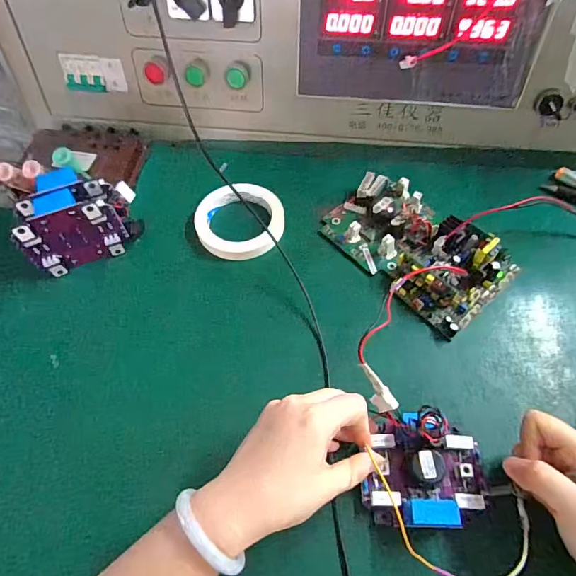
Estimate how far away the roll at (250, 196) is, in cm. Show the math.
Edge pixels: (193, 222), (285, 222)
True size ≈ 10.9 cm
Size in pixels = 285 - 193 = 92 px
Focal length ≈ 420 px
Distance from the camera = focal length * true size / size in pixels = 420 * 10.9 / 92 = 49.8 cm
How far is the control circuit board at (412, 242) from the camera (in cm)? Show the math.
Edge pixels: (356, 188), (489, 303)
True size ≈ 19.4 cm
Size in pixels = sqrt((489 - 356)^2 + (303 - 188)^2) = 176 px
Distance from the camera = focal length * true size / size in pixels = 420 * 19.4 / 176 = 46.3 cm
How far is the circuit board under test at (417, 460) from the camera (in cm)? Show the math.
Edge pixels: (360, 487), (488, 487)
True size ≈ 10.2 cm
Size in pixels = 488 - 360 = 128 px
Distance from the camera = focal length * true size / size in pixels = 420 * 10.2 / 128 = 33.5 cm
